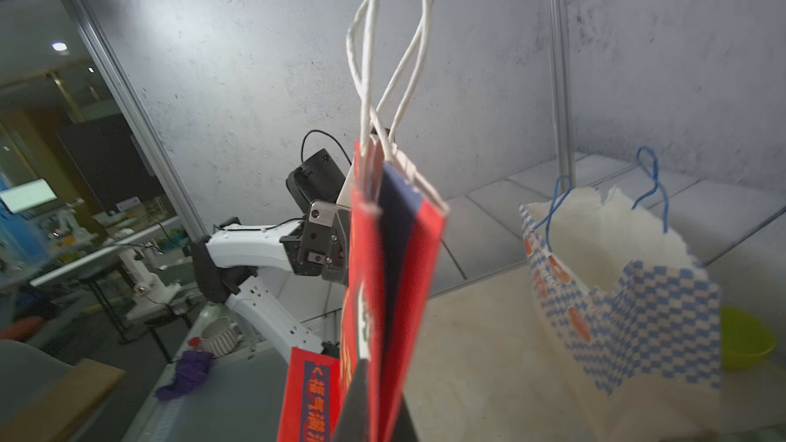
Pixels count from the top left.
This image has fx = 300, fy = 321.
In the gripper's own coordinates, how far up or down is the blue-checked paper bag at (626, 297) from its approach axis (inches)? Down: 7.3in
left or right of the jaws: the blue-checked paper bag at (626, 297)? Right
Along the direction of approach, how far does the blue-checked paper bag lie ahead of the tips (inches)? 8.6in
